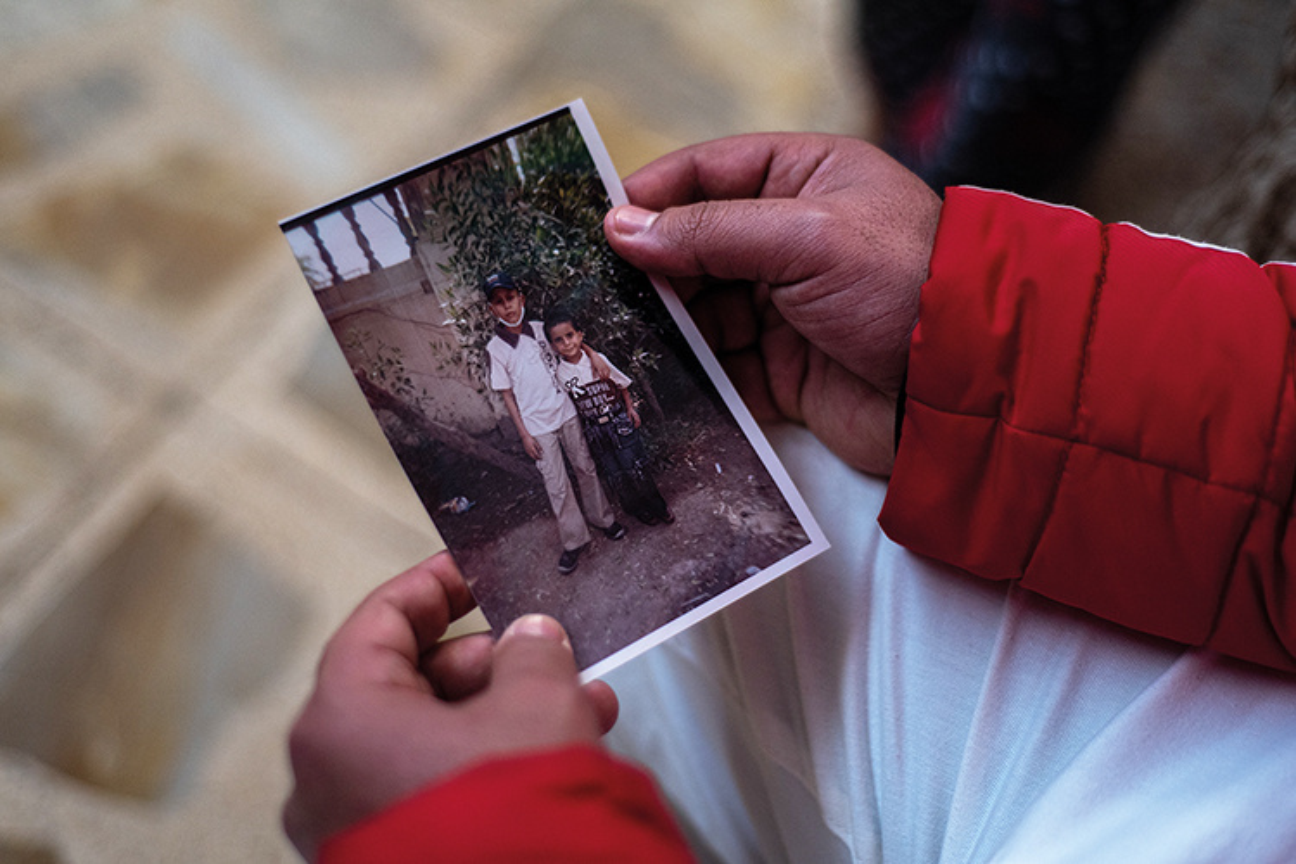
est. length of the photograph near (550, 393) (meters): 0.150
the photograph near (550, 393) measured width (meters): 0.090
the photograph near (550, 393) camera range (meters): 0.290
